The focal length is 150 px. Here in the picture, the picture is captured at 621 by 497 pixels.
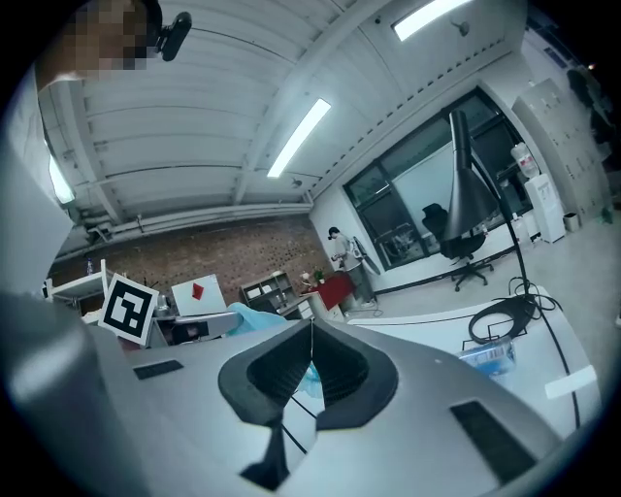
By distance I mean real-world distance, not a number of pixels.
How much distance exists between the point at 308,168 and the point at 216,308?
2.71 m

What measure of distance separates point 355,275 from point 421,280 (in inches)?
48.20

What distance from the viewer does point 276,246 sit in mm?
2883

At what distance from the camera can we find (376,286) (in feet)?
9.59

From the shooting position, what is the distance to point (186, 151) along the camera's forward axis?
1222 mm

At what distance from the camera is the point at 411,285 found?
2.39m

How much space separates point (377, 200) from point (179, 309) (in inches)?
140.96

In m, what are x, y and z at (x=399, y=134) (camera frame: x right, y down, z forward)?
(1.592, -2.073, 2.019)

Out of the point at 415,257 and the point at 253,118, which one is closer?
the point at 253,118

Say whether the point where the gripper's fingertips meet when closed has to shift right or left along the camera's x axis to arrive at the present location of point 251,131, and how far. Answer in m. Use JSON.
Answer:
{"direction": "left", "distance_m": 0.714}

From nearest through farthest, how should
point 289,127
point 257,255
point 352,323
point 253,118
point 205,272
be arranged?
point 352,323, point 253,118, point 289,127, point 205,272, point 257,255

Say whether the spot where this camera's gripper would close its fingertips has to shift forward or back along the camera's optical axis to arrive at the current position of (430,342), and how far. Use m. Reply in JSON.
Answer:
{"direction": "forward", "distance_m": 0.195}

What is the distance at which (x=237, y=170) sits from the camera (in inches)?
75.57

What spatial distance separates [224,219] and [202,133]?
4.712ft

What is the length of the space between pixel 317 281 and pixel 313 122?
2.74 m

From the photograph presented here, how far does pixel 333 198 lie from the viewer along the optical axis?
10.561 ft

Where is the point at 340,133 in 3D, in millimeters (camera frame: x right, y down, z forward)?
(474, -1895, 2021)

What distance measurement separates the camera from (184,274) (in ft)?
5.74

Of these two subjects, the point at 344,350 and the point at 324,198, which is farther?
the point at 324,198

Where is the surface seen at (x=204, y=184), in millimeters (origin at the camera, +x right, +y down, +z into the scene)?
(-1608, -967, 1825)

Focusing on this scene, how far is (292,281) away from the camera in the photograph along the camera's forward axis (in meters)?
2.81

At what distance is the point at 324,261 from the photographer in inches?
138.26

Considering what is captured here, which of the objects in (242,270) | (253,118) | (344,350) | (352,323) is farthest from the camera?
(242,270)

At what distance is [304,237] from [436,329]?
10.419 ft

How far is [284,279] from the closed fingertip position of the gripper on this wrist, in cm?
266.5

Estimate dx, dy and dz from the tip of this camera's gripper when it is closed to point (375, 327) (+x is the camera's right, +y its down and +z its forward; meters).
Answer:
(0.273, 0.269, 0.426)

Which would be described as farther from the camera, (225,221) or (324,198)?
(324,198)
